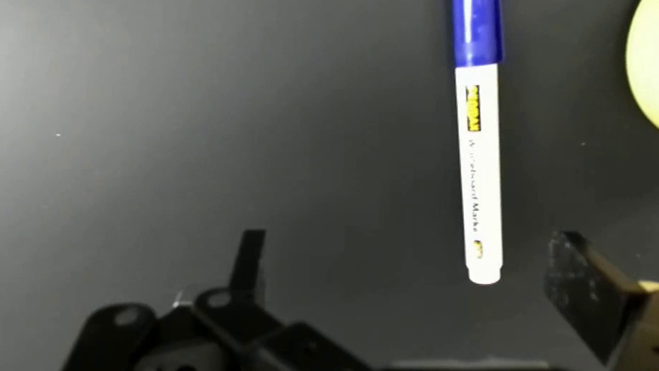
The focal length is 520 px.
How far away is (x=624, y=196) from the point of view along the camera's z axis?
0.769 ft

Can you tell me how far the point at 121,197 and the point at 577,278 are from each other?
186 mm

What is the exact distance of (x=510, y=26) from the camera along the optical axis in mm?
215

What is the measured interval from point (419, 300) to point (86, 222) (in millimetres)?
159

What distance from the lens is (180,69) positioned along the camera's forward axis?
0.219m

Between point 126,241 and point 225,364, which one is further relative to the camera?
point 126,241

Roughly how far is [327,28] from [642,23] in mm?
120

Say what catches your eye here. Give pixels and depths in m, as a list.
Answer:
- marker (481, 157): 0.215 m

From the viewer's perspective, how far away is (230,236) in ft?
0.783

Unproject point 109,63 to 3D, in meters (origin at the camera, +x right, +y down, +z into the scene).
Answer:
(-0.093, -0.051, 0.218)

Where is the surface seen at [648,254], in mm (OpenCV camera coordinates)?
(145, 31, 241)

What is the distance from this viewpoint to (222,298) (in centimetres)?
11.4

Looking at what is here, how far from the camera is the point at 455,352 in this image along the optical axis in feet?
0.836

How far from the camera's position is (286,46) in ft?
0.711

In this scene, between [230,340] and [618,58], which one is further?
[618,58]

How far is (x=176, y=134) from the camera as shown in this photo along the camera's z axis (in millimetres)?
226

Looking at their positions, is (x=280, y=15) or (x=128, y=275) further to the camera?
(x=128, y=275)

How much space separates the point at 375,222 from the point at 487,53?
3.36 inches
